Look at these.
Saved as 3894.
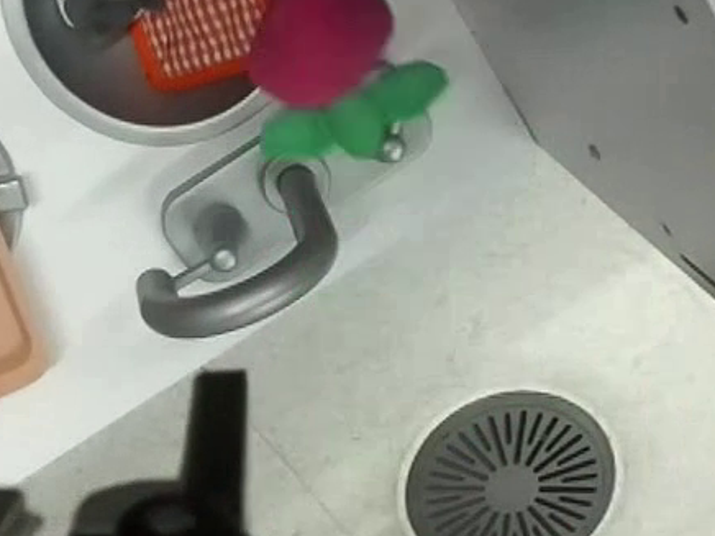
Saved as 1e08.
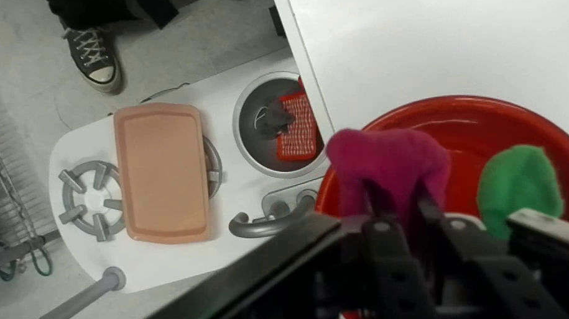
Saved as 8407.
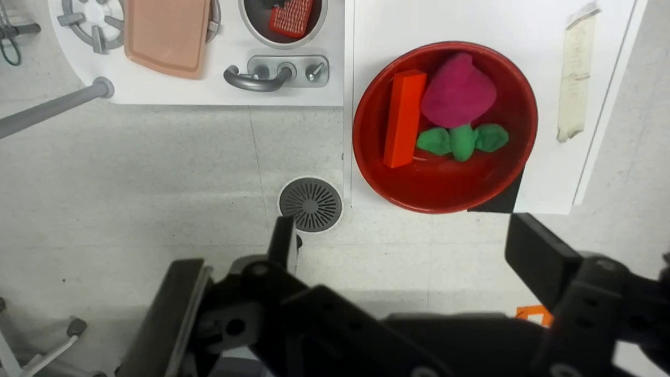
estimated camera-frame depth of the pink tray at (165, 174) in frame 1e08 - 29.5 in.
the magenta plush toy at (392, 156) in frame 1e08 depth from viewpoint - 6.7 in.
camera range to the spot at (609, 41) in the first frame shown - 15.0 in.
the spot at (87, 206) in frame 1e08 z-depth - 31.8 in.
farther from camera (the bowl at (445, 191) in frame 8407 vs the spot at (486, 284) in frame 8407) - The spot at (486, 284) in frame 8407.
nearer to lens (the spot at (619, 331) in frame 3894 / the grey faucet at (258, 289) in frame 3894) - The grey faucet at (258, 289) in frame 3894.
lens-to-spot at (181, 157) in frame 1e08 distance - 29.0 in.
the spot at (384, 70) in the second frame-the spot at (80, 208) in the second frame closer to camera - The spot at (384, 70) in the second frame.
